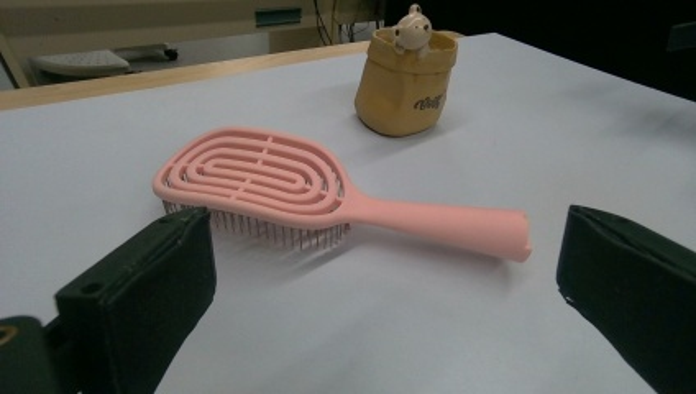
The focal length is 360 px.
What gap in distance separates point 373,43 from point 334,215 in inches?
6.79

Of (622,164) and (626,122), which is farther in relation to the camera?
(626,122)

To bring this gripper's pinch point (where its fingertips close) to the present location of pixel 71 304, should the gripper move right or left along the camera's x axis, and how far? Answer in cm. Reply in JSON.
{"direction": "left", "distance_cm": 5.2}

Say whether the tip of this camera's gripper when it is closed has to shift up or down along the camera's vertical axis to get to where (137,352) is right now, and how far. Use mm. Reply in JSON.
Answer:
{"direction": "down", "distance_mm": 19}

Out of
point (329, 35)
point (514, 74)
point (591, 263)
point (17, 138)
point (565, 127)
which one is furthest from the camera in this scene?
point (329, 35)

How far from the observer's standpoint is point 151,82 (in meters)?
0.41

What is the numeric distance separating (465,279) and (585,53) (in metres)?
0.83

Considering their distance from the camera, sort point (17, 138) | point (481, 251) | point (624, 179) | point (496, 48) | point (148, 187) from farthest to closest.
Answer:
1. point (496, 48)
2. point (624, 179)
3. point (17, 138)
4. point (148, 187)
5. point (481, 251)

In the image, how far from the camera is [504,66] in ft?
1.70

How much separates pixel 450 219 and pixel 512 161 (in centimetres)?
14.7

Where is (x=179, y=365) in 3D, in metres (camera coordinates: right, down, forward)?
(-0.074, 0.073, 0.155)

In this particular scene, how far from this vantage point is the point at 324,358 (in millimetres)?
164

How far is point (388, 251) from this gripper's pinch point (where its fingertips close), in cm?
10.9

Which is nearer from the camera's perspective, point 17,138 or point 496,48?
point 17,138

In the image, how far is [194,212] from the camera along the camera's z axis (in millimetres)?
81

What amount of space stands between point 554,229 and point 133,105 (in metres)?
0.36

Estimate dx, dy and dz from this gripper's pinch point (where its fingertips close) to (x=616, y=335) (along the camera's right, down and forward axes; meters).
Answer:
(0.046, 0.021, -0.040)

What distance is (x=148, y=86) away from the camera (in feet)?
1.31

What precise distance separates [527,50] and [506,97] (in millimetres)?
237

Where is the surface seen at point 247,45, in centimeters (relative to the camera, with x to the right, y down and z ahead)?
(-63.6, -95.3, 222.2)

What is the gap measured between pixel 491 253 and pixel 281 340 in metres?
0.12

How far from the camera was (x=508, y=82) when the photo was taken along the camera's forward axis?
468 mm

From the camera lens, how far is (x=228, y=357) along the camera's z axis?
0.16m

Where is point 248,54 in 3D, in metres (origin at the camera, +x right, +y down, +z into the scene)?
(-0.597, -0.851, 2.122)

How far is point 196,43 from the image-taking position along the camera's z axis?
2.16m

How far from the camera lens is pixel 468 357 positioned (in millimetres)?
171

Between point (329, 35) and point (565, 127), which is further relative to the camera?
point (329, 35)
